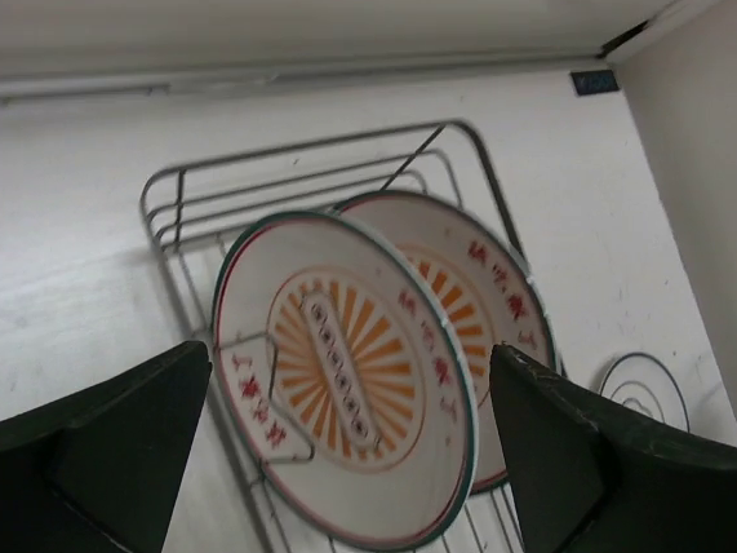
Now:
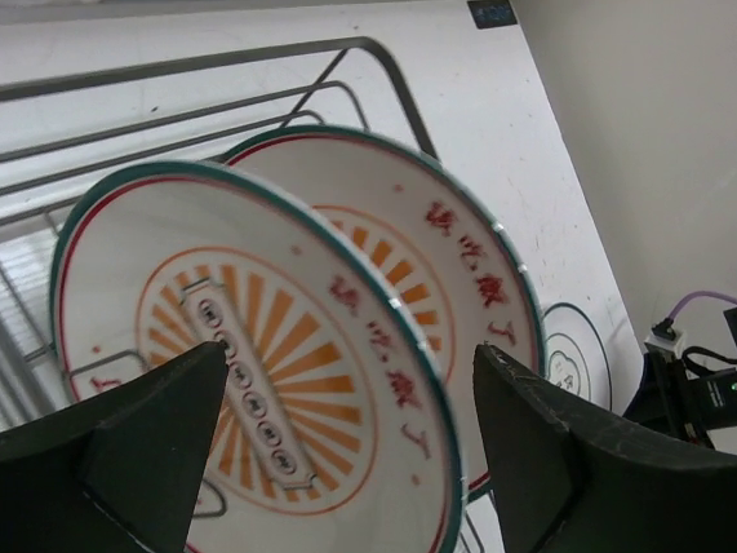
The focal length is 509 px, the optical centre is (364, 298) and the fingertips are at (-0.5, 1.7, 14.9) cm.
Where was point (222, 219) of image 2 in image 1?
[332, 248]
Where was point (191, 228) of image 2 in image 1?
[312, 253]
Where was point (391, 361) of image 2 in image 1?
[435, 350]
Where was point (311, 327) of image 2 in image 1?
[385, 326]
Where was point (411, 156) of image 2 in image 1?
[454, 210]
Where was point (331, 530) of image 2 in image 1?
[388, 483]
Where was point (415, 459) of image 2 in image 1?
[448, 424]
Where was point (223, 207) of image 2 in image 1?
[333, 241]
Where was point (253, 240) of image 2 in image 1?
[351, 264]
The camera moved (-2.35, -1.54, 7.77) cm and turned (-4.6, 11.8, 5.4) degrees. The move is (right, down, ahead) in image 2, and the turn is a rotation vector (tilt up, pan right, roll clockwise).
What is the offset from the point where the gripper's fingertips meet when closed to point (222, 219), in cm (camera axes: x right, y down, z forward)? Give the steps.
In image 1: (332, 248)
Lens distortion: small
With the camera's turn undone = (332, 248) rotated by (4.6, -11.8, -5.4) degrees = (216, 212)
Shift in y = 212 - 219 = -7 px, too small to triangulate
Estimated depth ≈ 17.2 cm
Right of the camera = (x - centre x) * depth / focal length = (222 - 364) * 17.2 / 509 = -4.8 cm
Down from the camera = (y - centre y) * depth / focal length = (219 - 298) * 17.2 / 509 = -2.7 cm
From the fingertips = (right, down, depth) - fingertips = (-4.8, -2.7, 17.2) - (-0.5, 1.7, 14.9) = (-4.3, -4.4, 2.3) cm
Between the fingers? no
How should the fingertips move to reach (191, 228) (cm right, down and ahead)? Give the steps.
In image 1: (312, 253)
Lens distortion: small, but the parallax is too slight for a reliable depth
Estimated depth ≈ 18.3 cm
Right of the camera = (x - centre x) * depth / focal length = (191 - 364) * 18.3 / 509 = -6.2 cm
Down from the camera = (y - centre y) * depth / focal length = (228 - 298) * 18.3 / 509 = -2.5 cm
From the fingertips = (right, down, depth) - fingertips = (-6.2, -2.5, 18.3) - (-0.5, 1.7, 14.9) = (-5.7, -4.2, 3.4) cm
Between the fingers? no
